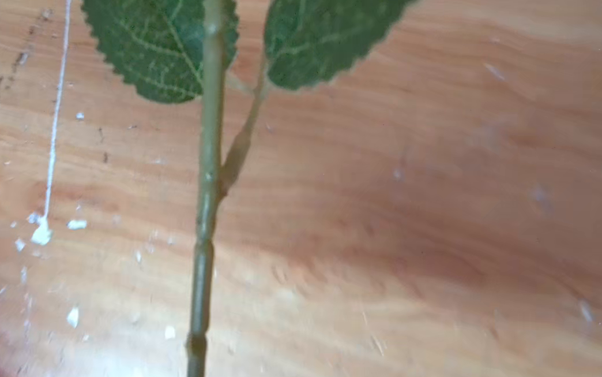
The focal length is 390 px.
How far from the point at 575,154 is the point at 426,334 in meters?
0.085

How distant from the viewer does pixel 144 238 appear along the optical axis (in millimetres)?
173

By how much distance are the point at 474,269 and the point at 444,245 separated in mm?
13

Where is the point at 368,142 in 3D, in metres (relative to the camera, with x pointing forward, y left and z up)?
(0.180, -0.026, 0.018)

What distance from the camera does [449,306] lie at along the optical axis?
17.7cm

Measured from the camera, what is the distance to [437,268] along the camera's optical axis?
0.178 m

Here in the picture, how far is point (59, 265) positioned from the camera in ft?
0.558

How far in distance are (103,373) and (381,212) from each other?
0.145m

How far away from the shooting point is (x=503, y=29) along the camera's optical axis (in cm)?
18.6

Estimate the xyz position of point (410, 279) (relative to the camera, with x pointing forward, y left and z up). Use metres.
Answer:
(0.177, -0.041, -0.035)

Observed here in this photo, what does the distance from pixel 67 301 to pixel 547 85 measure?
226mm

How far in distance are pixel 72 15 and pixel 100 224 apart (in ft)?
0.346

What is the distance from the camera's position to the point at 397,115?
0.596 ft

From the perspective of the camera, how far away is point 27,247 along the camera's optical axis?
170mm

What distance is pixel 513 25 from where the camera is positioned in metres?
0.186

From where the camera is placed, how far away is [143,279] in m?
0.172

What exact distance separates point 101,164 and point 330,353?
13.3cm

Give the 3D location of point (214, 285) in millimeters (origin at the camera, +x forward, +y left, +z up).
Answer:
(173, 40, -41)
